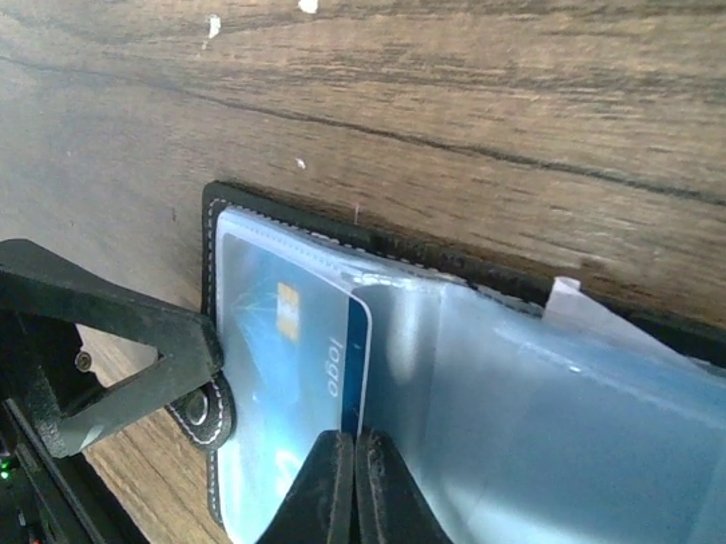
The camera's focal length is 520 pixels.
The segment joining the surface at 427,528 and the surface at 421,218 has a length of 1.9 inches.
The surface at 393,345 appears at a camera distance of 3.3 inches.
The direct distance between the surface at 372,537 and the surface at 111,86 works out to 6.2 inches.
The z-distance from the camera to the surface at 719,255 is 2.4 inches.
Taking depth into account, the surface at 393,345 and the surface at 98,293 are 3.3 inches apart.
